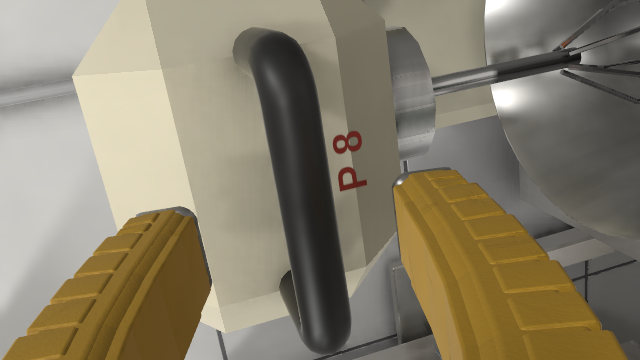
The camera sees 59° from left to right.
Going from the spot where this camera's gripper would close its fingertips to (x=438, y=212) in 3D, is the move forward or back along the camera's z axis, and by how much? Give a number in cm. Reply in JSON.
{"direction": "back", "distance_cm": 3.3}

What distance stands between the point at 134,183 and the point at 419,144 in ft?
0.52

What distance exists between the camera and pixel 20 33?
0.61m

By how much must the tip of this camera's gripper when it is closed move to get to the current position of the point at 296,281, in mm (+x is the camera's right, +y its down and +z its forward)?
(-2, 17, 21)

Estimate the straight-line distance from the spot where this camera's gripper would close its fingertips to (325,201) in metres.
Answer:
0.02

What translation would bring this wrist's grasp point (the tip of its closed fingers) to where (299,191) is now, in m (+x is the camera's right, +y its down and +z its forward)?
(0.000, -0.014, 0.006)

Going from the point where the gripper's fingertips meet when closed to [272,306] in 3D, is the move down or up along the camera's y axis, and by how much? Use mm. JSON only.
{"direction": "down", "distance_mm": 41}

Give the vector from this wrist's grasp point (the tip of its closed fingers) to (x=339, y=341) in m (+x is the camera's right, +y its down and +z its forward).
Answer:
(0.013, 0.039, 0.027)

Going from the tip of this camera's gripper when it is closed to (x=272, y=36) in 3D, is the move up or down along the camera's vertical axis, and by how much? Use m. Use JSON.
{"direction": "up", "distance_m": 0.061}

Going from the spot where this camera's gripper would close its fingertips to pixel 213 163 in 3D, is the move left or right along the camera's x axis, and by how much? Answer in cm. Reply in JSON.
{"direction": "left", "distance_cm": 3.5}

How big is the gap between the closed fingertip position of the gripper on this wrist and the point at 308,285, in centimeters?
2.5

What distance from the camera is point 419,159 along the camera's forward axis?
79.4 cm

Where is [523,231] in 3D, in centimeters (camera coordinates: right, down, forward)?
(4.3, 1.1, 11.9)

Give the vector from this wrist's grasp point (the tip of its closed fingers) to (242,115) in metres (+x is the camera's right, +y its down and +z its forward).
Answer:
(-0.023, -0.042, 0.048)

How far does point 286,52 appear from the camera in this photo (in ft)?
0.55

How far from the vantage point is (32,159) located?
2.143ft

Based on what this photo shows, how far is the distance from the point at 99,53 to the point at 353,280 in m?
0.15

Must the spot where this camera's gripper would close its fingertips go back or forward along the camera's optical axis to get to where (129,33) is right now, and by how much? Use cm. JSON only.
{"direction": "forward", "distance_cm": 4.9}

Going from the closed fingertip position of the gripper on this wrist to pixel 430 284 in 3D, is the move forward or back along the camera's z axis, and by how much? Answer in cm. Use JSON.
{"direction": "back", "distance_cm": 4.1}

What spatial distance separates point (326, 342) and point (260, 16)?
124 millimetres
